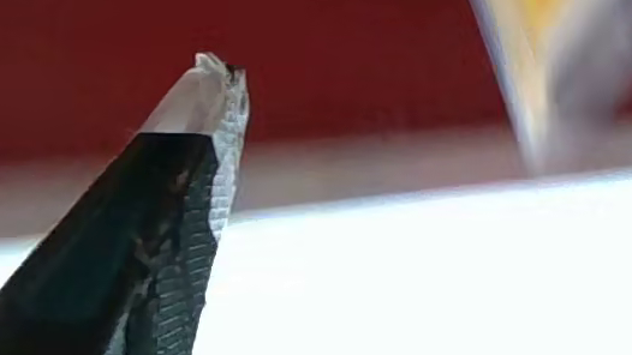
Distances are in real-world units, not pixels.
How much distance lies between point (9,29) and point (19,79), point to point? 16 mm
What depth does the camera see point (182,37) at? 251 mm
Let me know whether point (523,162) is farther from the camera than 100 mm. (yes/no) Yes
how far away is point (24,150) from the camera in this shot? 234 mm
